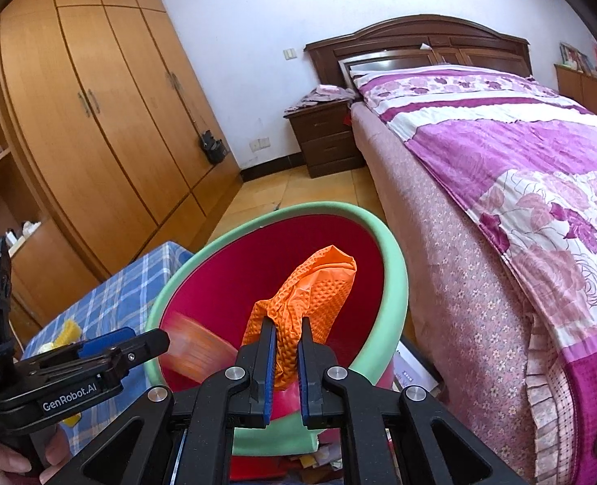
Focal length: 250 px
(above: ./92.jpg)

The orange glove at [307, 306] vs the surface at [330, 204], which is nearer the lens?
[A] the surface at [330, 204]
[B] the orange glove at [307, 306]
[B]
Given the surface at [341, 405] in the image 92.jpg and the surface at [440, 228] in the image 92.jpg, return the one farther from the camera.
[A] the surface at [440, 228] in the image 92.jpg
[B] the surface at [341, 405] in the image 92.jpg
[A]
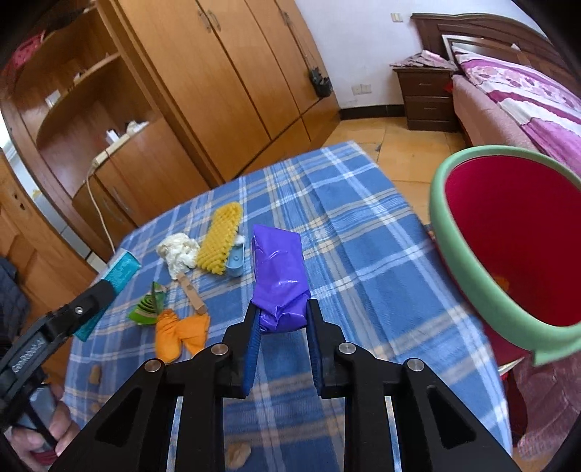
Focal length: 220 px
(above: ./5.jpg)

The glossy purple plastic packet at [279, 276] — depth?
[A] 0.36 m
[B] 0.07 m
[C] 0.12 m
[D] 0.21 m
[C]
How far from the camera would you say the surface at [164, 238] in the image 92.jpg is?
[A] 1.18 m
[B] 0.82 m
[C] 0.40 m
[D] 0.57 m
[A]
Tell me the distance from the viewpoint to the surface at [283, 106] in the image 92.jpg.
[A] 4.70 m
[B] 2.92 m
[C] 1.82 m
[C]
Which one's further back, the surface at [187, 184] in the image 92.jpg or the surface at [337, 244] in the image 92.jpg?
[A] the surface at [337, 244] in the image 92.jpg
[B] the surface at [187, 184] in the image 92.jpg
[B]
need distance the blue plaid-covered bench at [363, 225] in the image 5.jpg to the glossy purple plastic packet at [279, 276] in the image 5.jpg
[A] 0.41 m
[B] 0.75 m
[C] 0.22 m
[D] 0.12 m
[D]
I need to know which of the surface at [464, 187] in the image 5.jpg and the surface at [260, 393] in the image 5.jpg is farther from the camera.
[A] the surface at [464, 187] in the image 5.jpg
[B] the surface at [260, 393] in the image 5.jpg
[A]
